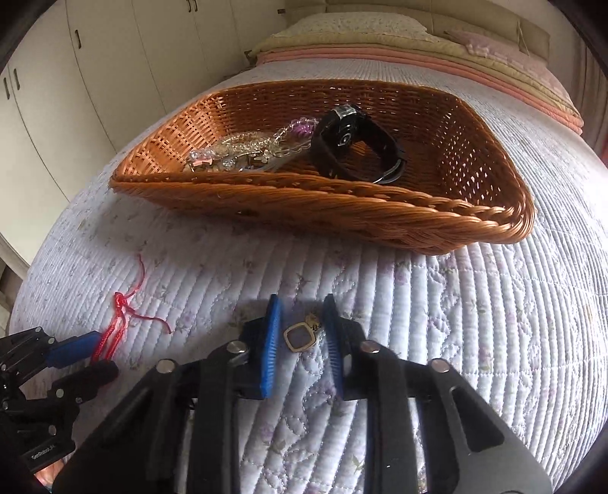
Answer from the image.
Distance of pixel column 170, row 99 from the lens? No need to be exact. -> 103 cm
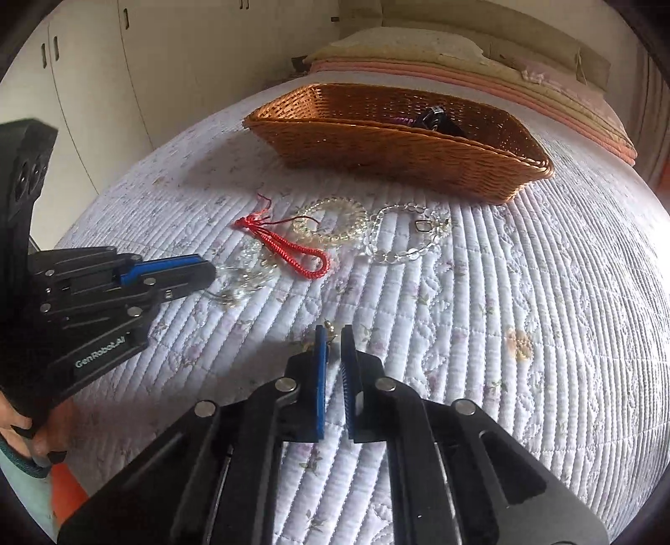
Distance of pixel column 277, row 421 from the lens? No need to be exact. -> 7 cm
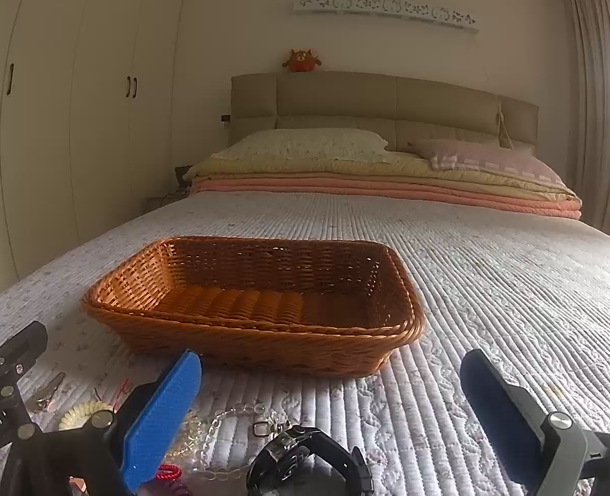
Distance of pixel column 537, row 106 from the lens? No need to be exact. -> 143 cm
